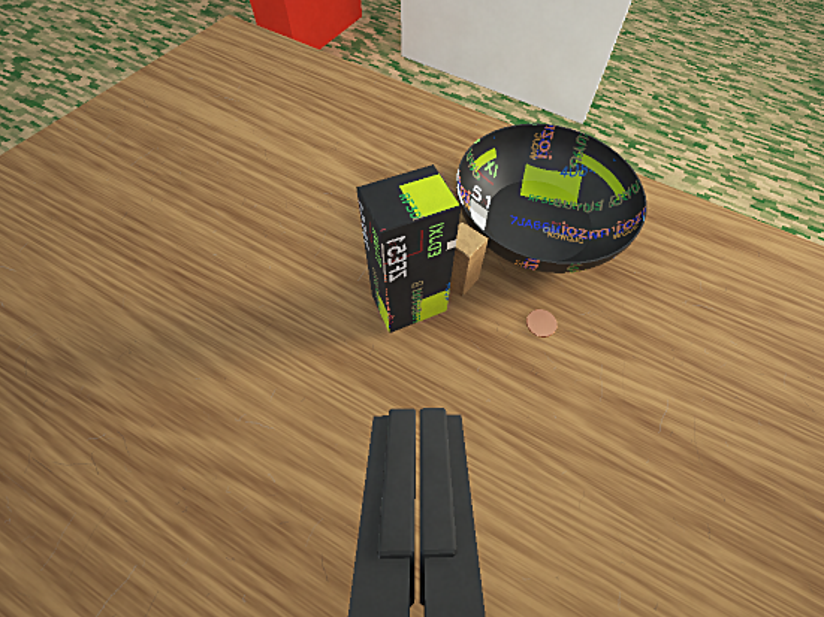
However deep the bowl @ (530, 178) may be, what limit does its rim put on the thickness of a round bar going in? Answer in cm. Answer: 15.1
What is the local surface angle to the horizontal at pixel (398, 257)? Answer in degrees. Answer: 90
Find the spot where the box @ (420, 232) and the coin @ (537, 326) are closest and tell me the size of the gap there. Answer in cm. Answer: 6.3
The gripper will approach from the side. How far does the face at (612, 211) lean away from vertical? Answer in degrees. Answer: 47
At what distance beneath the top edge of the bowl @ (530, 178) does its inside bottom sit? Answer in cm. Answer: 4.0
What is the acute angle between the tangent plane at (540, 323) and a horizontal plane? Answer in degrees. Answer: 0
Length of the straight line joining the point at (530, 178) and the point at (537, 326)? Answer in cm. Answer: 15.2
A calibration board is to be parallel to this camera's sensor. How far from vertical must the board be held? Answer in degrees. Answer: 61
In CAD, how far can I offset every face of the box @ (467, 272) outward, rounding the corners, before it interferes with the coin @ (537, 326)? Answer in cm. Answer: 5.0
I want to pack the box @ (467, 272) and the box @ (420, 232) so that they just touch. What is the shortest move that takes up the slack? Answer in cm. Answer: 0.7
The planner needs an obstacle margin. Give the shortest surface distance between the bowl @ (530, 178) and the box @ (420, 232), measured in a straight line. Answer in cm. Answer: 3.8
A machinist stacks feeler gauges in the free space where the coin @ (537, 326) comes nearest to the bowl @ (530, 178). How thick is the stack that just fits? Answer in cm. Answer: 3.0
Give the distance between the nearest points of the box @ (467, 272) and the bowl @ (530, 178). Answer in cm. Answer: 0.6
